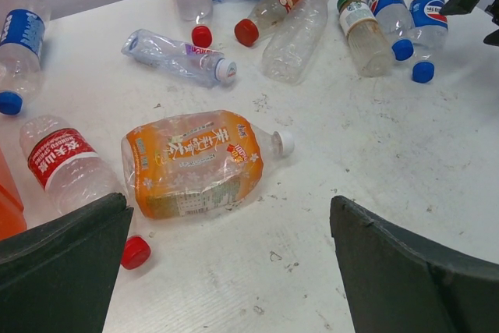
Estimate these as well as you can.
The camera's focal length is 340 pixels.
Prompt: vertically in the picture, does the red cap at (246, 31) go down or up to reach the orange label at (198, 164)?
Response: Down

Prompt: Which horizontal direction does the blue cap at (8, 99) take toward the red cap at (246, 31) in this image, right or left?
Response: Right

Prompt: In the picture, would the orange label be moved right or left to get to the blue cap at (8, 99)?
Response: Left

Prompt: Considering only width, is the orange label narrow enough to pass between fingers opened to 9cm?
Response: No

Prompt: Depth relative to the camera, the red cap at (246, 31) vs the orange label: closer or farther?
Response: Farther

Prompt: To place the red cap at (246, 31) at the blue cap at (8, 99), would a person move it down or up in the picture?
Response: Down

